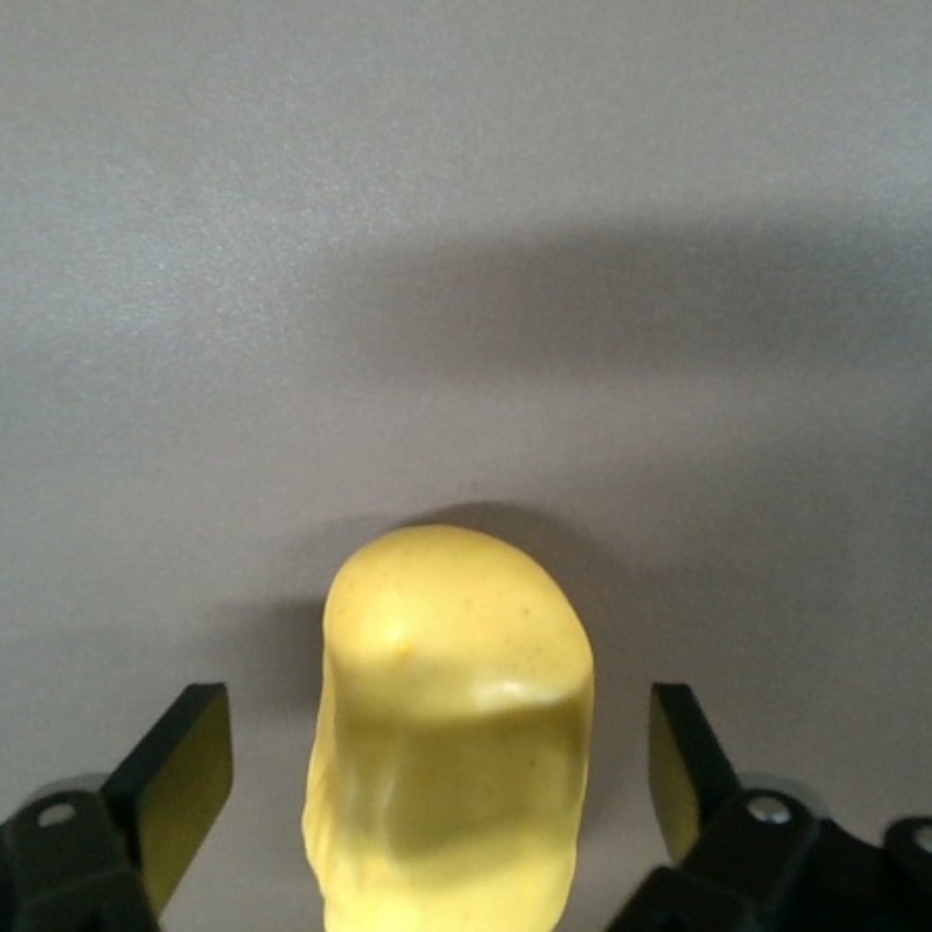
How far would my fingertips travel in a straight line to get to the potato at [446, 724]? The fingertips are 3.5 centimeters from the potato at [446, 724].
